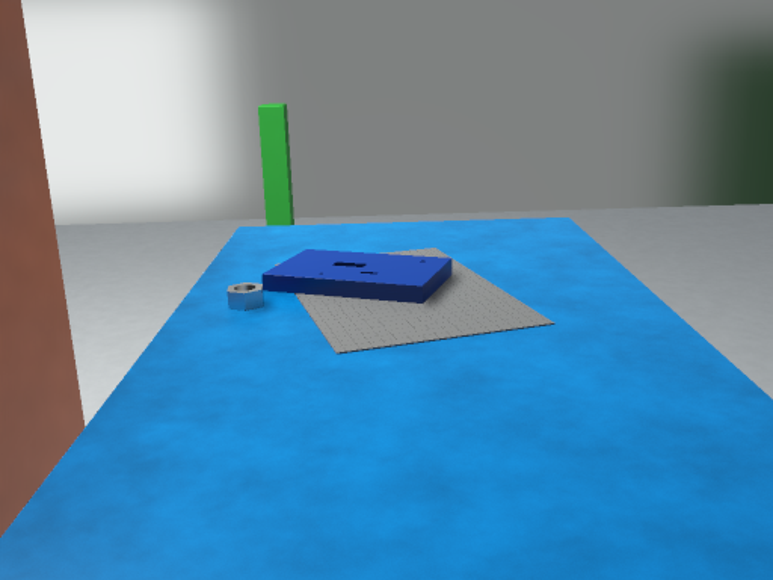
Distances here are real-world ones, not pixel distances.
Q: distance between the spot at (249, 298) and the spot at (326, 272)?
10.4 cm

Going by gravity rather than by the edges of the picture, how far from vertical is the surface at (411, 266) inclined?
90 deg

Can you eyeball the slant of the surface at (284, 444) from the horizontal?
0 deg

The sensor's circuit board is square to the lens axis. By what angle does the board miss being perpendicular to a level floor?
17 deg

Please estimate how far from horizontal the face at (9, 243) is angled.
90 deg

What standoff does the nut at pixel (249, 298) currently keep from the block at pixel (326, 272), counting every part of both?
3.0 cm

